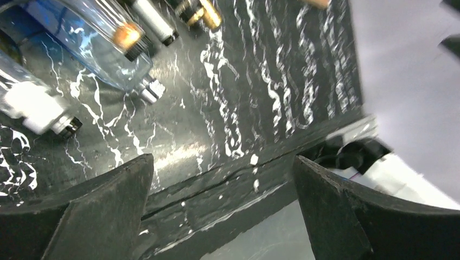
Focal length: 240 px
Question: Rotating the image by a full turn, which half holds the labelled bottle near [123, 73], right or left? Format: JSON
Answer: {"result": "left"}

Question: Which direction, right or left, do you sweep the labelled bottle near [123, 73] to get it closer to the gripper, as the camera sees it? Format: JSON
Answer: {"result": "right"}

